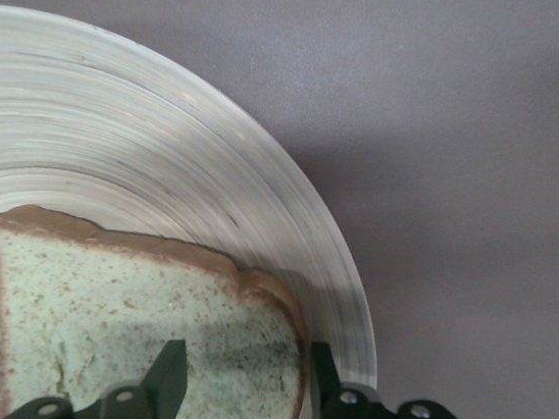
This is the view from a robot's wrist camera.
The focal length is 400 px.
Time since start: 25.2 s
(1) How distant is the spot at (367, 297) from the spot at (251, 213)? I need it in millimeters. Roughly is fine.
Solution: 79 mm
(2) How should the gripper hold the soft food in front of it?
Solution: Gently, so it isn't squashed.
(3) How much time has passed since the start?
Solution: 25.2 seconds
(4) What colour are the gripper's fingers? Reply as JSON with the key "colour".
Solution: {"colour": "black"}
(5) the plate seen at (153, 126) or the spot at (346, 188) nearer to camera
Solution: The plate seen at (153, 126)
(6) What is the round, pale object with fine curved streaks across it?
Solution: It looks like a round plate.
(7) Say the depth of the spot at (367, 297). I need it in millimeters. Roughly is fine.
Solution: 200 mm
